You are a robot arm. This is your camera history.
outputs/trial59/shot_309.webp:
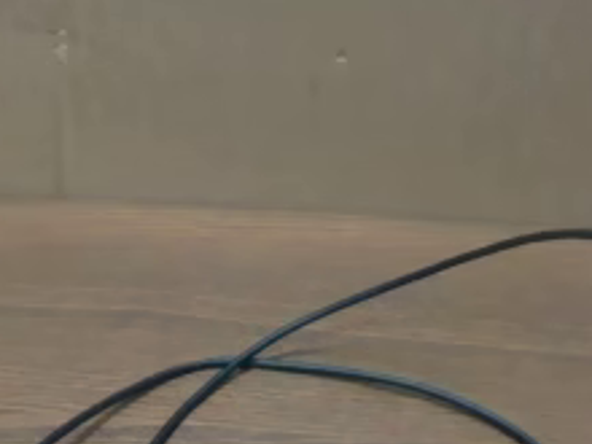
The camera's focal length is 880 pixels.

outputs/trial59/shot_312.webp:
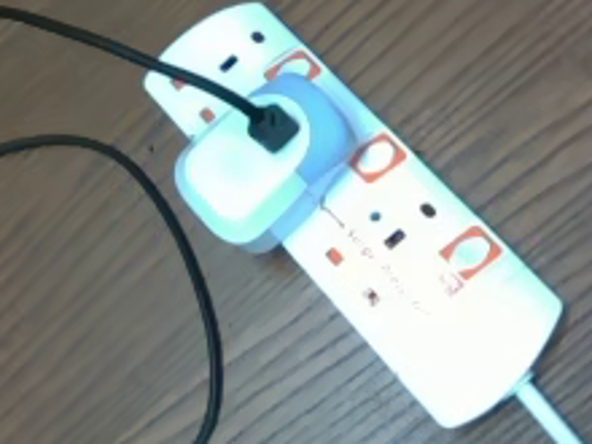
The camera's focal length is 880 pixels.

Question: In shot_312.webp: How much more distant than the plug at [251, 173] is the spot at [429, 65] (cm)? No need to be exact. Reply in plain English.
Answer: by 6 cm

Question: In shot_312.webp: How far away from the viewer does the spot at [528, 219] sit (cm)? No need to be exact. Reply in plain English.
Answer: Around 37 cm.

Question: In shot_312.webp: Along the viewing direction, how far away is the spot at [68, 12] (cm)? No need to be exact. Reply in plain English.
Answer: About 45 cm.

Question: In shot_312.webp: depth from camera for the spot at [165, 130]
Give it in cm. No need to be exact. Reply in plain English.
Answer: The depth is 42 cm.

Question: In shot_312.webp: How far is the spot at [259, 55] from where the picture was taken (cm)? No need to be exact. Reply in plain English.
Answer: Roughly 39 cm from the viewpoint.

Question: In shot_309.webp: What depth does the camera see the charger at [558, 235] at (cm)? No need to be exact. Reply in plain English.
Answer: Estimated at 63 cm.

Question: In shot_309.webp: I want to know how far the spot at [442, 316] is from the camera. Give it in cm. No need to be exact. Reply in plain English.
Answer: 52 cm or so.

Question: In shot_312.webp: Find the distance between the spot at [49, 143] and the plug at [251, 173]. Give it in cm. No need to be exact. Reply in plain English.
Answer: I get 14 cm.

